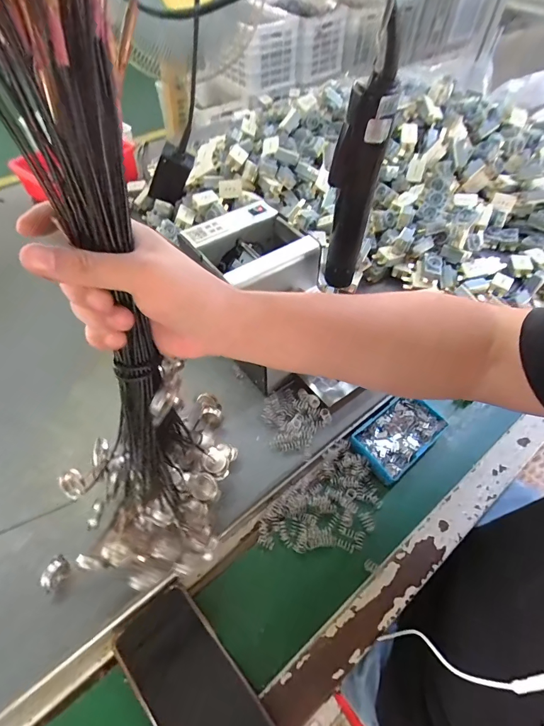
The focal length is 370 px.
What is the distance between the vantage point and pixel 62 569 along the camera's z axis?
0.349m

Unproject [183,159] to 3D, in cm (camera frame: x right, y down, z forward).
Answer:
(-13.7, -31.6, 58.3)

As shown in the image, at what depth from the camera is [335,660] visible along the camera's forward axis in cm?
35.2

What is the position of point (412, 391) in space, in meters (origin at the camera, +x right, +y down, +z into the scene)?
(0.120, 0.024, 0.320)

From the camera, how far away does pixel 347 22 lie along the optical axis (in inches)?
72.96

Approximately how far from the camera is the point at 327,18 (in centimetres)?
185.6

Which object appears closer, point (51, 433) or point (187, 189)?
point (51, 433)

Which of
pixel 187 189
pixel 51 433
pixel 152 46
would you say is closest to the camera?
pixel 51 433

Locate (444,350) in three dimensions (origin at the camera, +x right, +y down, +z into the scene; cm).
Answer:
(13.7, -1.0, 29.8)

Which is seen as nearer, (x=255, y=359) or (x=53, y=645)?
(x=255, y=359)

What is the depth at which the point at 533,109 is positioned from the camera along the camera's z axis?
1283 mm

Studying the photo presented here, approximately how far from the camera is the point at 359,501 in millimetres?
430

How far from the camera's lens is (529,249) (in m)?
0.630

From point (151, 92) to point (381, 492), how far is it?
1892 millimetres

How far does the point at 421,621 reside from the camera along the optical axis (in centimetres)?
35.9

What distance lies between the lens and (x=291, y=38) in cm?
198.2

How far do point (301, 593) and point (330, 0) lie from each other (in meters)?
2.452

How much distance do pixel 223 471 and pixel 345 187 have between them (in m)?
0.300

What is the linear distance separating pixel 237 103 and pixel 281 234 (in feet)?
6.614

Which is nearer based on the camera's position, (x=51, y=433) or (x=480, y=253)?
(x=51, y=433)

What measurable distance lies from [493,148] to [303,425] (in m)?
0.659

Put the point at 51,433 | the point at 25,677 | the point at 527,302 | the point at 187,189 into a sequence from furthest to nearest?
the point at 187,189
the point at 527,302
the point at 51,433
the point at 25,677

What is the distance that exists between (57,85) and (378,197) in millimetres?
544
